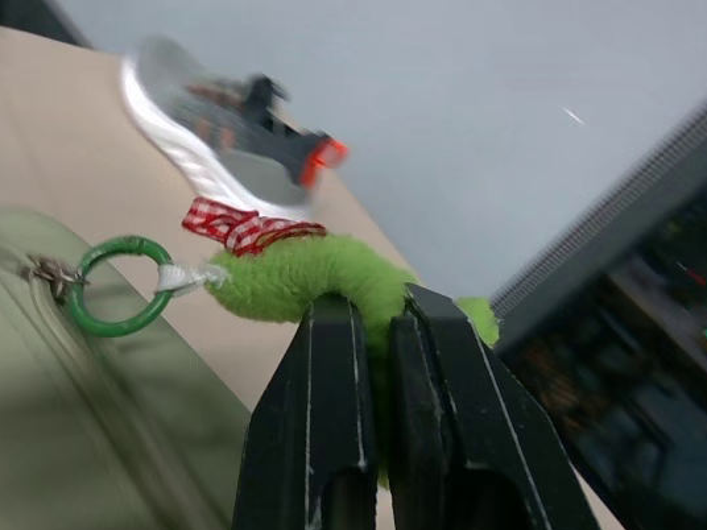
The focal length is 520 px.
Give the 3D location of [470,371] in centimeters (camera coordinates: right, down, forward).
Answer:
(1.5, 1.3, 6.7)

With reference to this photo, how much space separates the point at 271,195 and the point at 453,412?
0.387 metres

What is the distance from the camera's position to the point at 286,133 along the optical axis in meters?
0.461

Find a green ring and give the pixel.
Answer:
[118,286]

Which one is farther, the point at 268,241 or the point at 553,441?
the point at 268,241

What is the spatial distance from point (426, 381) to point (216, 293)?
0.053 metres

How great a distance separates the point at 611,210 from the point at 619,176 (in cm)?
4.8

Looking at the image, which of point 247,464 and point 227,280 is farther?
point 227,280

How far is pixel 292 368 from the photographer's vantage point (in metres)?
0.066

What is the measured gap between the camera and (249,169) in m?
0.432

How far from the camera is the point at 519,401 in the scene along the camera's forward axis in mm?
64

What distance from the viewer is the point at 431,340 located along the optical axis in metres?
0.072

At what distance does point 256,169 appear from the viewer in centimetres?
43.3

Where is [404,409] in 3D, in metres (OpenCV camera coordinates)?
(0.006, 0.018, 0.064)

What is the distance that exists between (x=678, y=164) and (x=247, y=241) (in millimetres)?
748

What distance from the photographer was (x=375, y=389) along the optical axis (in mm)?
76

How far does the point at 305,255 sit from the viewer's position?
95 mm

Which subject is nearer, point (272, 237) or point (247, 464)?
point (247, 464)
